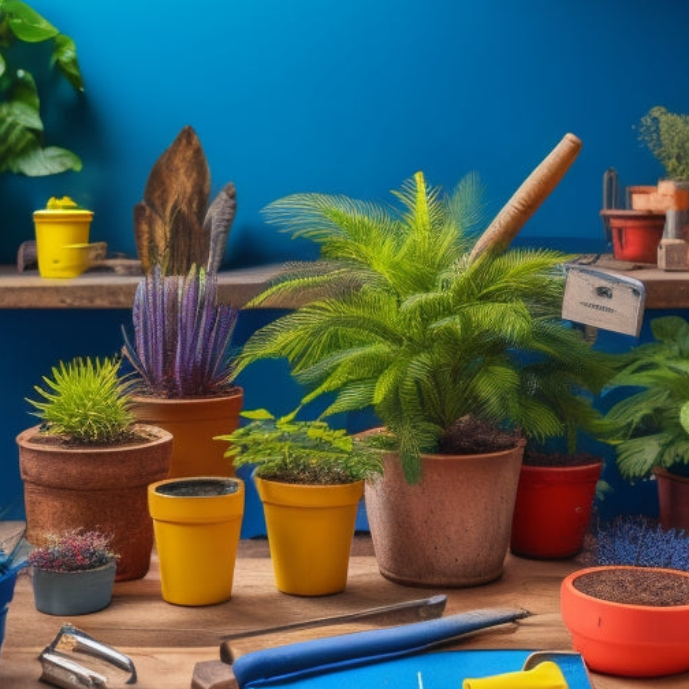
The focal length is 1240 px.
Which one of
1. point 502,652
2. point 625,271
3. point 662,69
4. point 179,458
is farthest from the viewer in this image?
point 662,69

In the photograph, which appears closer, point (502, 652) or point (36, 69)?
point (502, 652)

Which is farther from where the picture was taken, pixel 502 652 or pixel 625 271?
pixel 625 271

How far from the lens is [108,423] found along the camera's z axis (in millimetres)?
1476

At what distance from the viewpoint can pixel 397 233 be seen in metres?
1.56

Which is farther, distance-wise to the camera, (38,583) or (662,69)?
(662,69)

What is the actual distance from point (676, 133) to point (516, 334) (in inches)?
62.5

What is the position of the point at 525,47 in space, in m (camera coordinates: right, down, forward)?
(0.44, -0.71, 2.99)

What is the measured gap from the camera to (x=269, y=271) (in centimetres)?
288

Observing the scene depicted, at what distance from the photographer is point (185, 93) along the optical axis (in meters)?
3.07

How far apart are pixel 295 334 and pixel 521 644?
1.52ft

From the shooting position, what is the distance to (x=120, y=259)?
2909 mm

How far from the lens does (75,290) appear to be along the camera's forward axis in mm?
2660

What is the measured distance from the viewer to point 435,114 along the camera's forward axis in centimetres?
302

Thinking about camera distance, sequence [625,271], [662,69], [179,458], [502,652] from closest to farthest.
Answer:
[502,652] < [179,458] < [625,271] < [662,69]

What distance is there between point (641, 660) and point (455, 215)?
65 centimetres

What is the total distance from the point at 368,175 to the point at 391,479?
171cm

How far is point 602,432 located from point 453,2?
166cm

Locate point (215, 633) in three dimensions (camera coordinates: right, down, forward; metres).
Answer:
(-0.14, 0.30, 1.29)

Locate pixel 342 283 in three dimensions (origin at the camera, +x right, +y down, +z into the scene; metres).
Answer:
(0.00, -0.08, 1.55)

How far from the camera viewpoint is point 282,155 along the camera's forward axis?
307 cm

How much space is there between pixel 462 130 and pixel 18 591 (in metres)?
1.87

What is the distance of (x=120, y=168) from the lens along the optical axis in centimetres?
310
